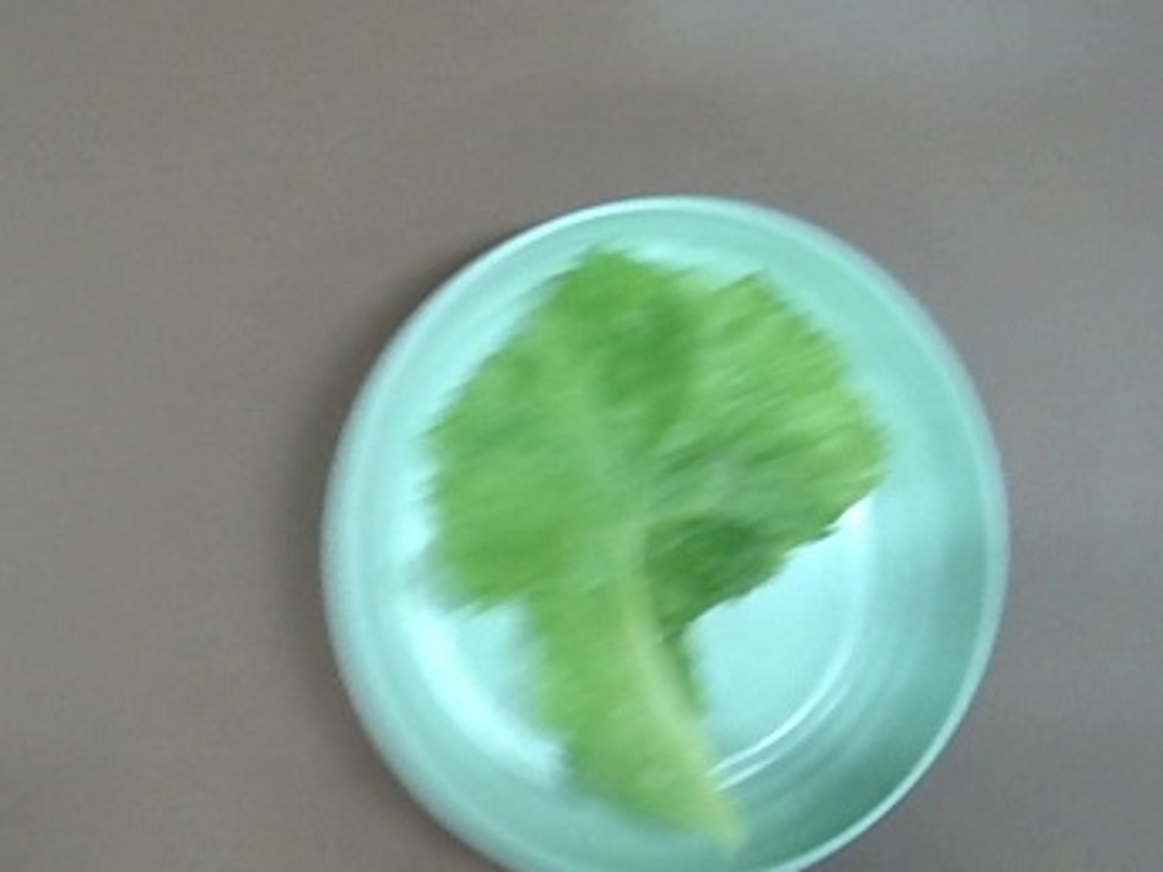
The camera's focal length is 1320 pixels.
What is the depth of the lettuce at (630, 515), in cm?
38.2
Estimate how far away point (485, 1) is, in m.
0.388
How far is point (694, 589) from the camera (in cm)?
38.1
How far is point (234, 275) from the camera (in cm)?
37.5
